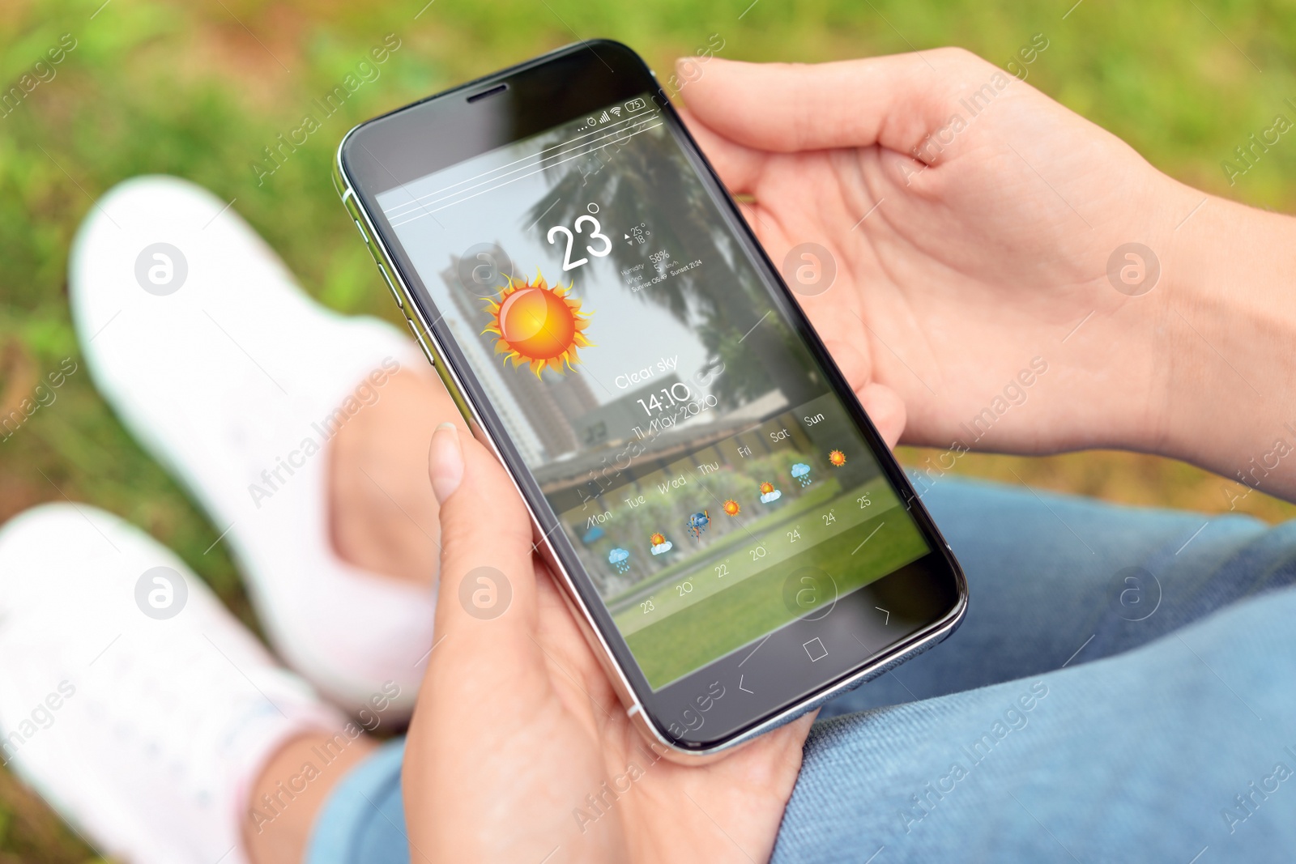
Find the true width of the smartphone at pixel column 651, row 397. [m] Number only.
0.080
In the real world, how long is the smartphone at pixel column 651, row 397? [m] Number only.
0.151
